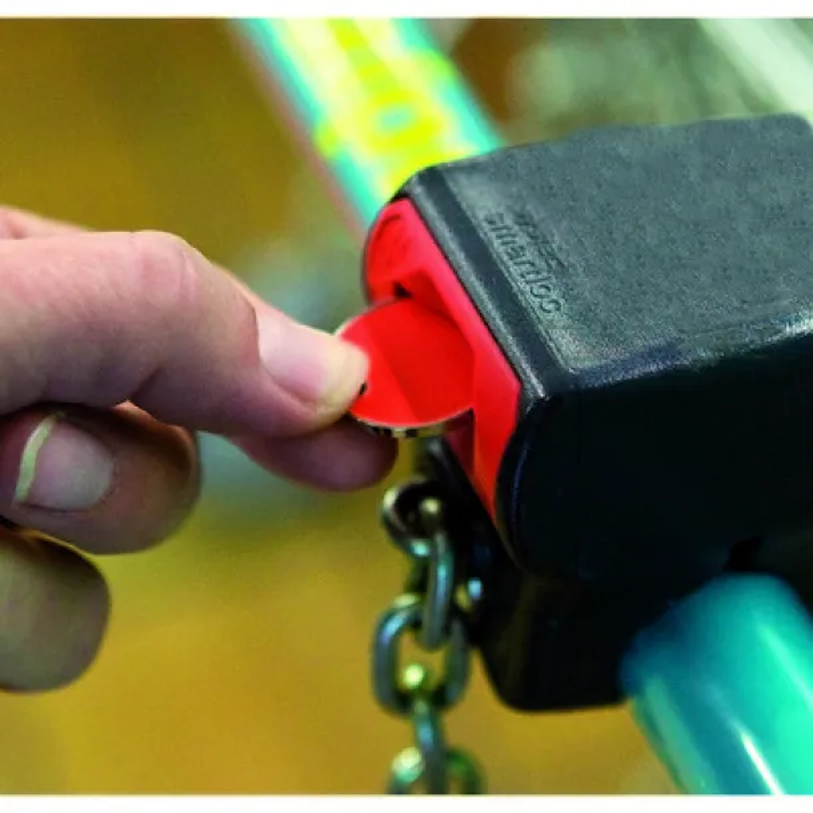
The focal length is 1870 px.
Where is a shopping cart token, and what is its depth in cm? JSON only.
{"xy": [411, 371], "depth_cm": 28.7}
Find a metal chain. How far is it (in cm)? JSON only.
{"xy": [431, 632], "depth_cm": 30.2}
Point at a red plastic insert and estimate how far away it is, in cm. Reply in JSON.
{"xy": [447, 296], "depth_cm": 27.2}
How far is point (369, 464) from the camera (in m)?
0.317
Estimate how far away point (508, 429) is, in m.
0.254
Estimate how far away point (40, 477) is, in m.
0.296
